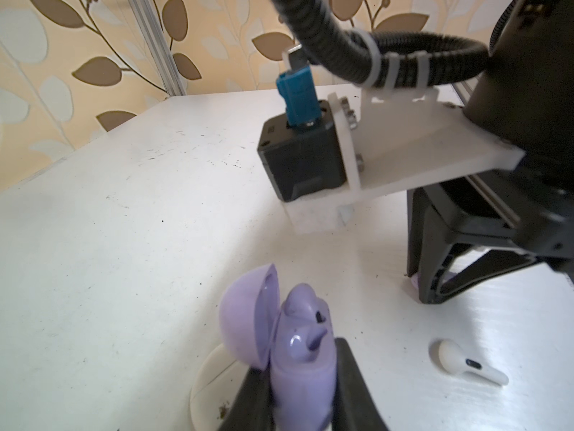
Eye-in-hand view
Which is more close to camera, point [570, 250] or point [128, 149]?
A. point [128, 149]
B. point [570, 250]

B

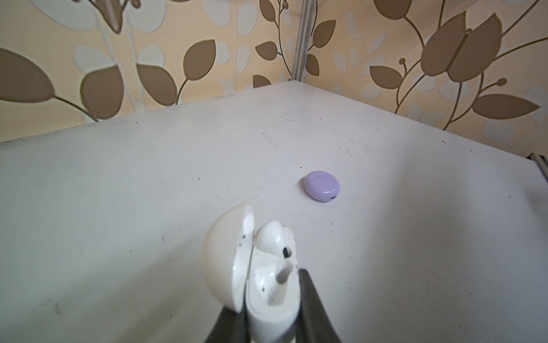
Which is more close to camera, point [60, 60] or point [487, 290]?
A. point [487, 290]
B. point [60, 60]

A

